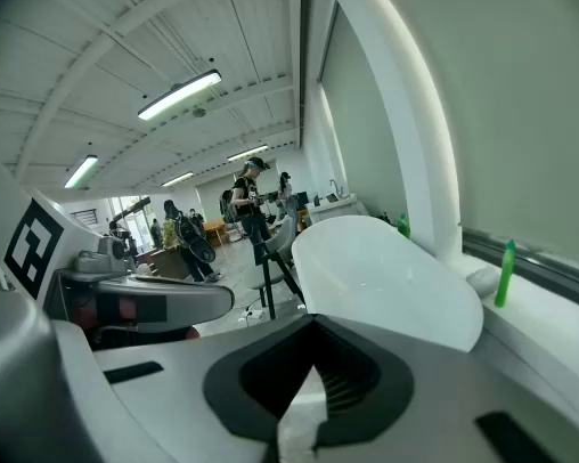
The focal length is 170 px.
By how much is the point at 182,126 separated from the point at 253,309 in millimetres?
3006

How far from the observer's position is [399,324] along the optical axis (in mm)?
760

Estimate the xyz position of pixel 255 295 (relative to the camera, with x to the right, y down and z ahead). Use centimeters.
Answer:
(-39.8, 73.9, 192.6)

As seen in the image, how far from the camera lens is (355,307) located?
1.041m

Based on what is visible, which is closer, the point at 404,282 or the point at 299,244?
the point at 404,282

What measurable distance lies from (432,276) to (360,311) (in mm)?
546

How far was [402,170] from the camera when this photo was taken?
740 millimetres

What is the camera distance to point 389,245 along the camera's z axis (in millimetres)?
985

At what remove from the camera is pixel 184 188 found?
4608mm

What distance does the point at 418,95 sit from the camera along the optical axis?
503 mm

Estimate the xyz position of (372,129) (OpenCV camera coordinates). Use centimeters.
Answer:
(66.5, -86.0, 121.1)

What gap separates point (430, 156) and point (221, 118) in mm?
3561

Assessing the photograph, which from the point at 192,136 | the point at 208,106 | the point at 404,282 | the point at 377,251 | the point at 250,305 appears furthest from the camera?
the point at 192,136

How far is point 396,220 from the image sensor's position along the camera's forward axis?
1245 mm

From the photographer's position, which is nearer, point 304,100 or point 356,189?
point 356,189

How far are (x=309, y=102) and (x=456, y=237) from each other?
282.0 cm

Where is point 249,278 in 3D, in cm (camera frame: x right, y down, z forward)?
(-32.3, 37.1, 133.5)

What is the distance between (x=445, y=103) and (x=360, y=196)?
4.667ft

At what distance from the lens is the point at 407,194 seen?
0.758 metres

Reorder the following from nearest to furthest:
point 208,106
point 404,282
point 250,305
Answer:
1. point 404,282
2. point 250,305
3. point 208,106

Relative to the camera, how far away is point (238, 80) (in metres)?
2.027

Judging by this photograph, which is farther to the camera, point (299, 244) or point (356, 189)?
point (356, 189)

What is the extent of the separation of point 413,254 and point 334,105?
2.035 meters
